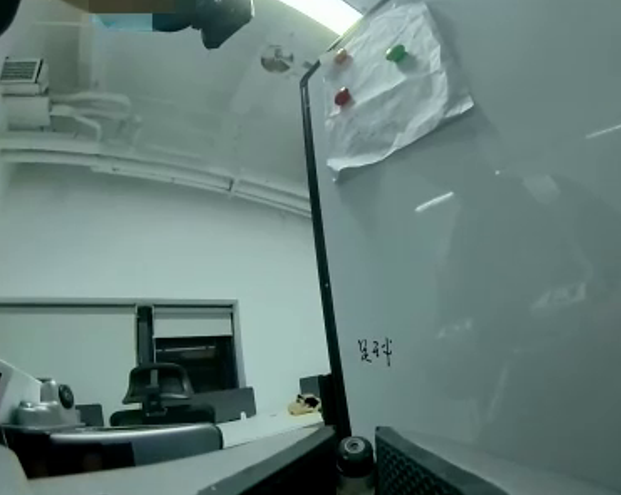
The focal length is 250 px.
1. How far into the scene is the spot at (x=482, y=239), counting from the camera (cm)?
18.0 cm
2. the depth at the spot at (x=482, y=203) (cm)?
18.5 cm
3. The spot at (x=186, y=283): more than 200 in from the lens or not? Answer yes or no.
no
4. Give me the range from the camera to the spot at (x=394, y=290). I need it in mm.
243 mm
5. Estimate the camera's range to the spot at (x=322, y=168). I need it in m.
0.387 m
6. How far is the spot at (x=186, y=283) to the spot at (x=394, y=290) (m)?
2.190 m
